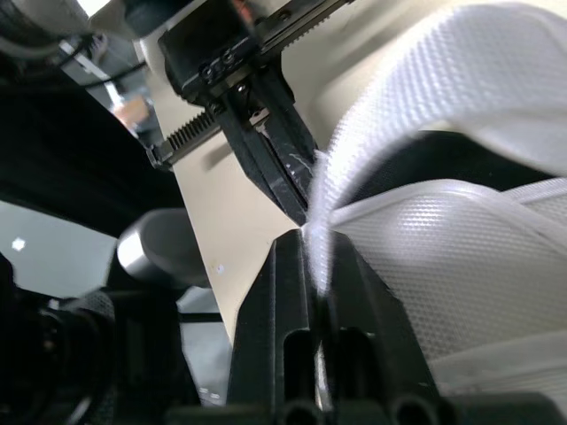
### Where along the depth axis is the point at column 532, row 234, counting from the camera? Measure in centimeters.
Roughly 8.9 centimeters from the viewpoint.

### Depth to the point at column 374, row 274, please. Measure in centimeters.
7.5 centimeters or so.

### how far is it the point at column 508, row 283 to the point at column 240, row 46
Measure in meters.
Best guess: 0.115 meters.

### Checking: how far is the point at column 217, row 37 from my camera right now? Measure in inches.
It's roughly 5.0 inches from the lens.

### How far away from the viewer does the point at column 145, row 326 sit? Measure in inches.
Looks like 12.1 inches.

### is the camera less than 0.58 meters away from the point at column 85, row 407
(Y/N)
Y

